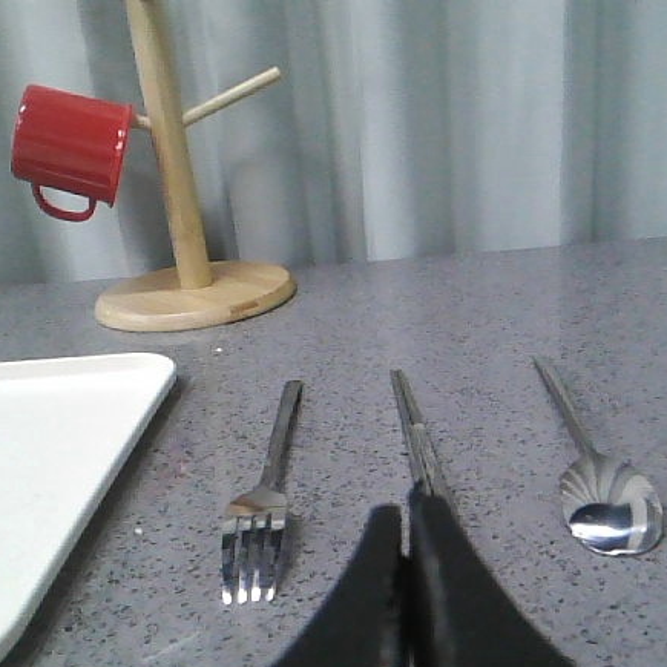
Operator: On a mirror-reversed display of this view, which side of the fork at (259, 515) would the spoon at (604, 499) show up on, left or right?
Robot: Left
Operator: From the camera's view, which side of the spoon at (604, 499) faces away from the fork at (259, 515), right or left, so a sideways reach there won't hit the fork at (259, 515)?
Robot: Right
